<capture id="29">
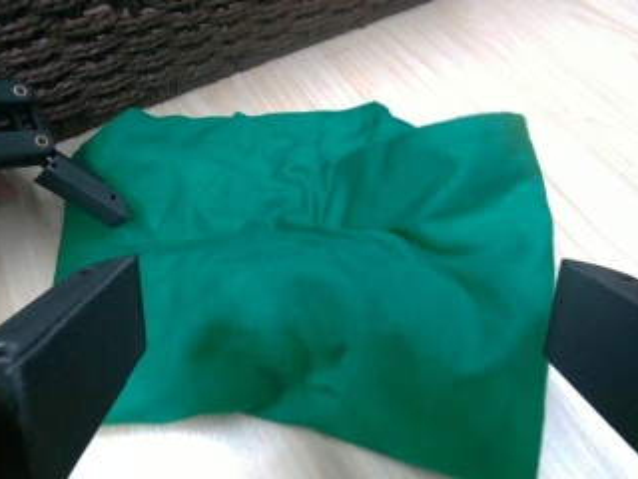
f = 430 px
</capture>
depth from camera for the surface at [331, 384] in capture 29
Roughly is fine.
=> 15 cm
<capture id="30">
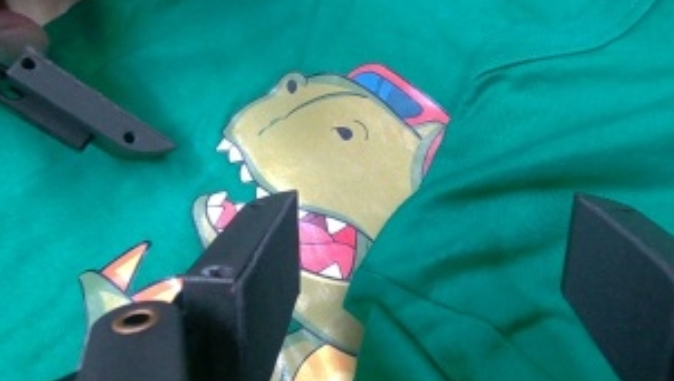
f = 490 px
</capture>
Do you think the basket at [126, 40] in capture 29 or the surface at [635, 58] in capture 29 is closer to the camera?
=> The basket at [126, 40] in capture 29
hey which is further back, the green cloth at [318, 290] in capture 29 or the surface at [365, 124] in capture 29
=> The surface at [365, 124] in capture 29
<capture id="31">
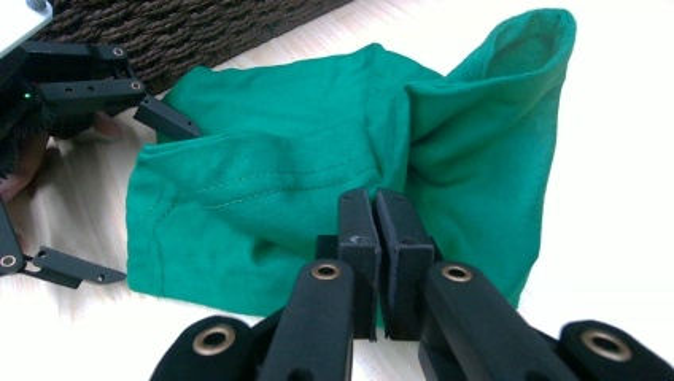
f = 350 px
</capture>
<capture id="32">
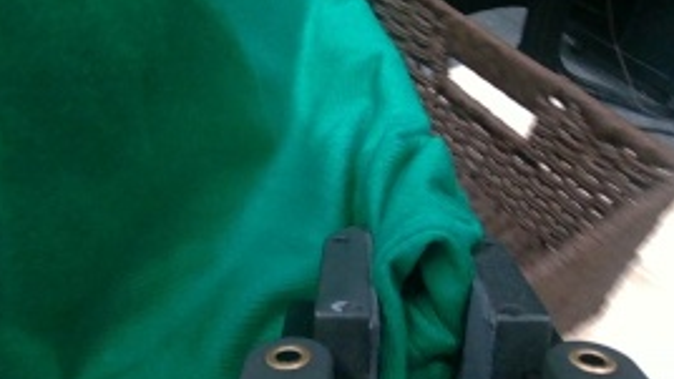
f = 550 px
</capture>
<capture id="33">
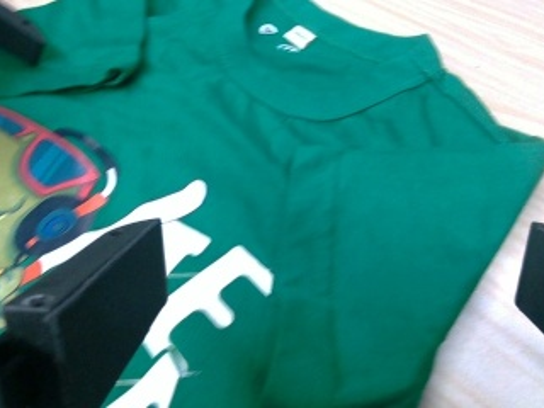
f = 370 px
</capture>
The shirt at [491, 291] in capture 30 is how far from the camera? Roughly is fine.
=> 12 cm
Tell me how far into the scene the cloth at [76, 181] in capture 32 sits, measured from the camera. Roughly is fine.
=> 10 cm
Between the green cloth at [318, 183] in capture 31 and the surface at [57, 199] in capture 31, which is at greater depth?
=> The surface at [57, 199] in capture 31
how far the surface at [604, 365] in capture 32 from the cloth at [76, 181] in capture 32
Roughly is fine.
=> 9 cm
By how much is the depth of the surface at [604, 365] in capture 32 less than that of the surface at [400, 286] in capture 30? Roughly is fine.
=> 6 cm
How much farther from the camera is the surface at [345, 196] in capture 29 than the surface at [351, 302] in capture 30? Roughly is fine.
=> 9 cm
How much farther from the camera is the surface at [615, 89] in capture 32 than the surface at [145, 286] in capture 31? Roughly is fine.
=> 138 cm
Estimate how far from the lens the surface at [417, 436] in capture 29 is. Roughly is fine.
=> 14 cm
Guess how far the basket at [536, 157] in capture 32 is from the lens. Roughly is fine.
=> 33 cm
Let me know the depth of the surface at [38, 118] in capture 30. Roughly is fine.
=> 13 cm
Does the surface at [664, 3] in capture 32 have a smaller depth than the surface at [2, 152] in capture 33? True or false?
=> False
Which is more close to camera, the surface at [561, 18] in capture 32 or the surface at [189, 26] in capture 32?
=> The surface at [189, 26] in capture 32
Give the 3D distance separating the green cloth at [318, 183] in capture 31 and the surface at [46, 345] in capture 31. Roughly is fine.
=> 17 cm
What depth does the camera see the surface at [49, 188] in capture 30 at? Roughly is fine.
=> 15 cm
